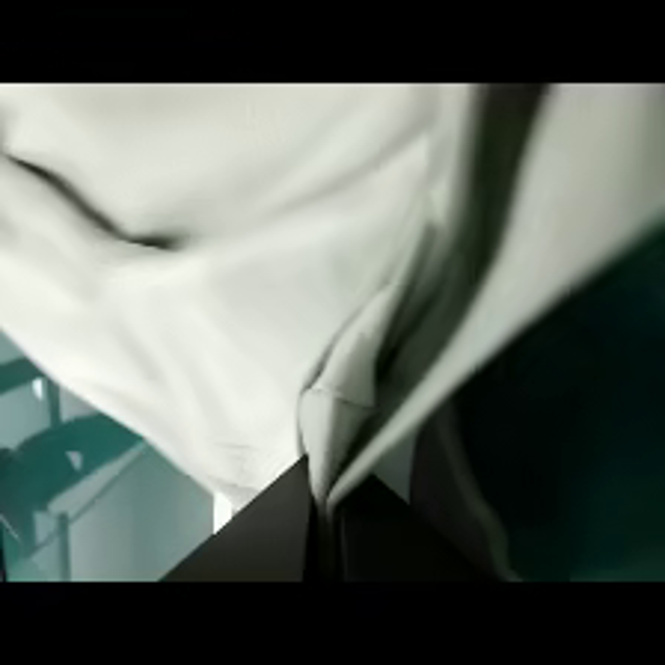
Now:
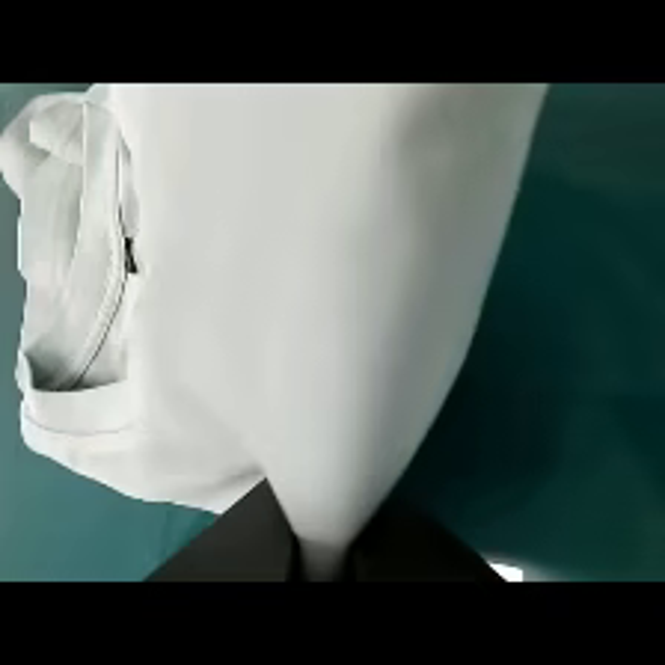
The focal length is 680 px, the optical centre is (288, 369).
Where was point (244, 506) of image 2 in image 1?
on the gripper
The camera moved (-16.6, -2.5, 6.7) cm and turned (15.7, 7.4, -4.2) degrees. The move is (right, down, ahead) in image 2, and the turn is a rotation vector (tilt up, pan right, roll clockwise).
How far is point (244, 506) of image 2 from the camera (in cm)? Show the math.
In image 1: it moves with the camera, so can't triangulate
Depth by eye: about 13.3 cm
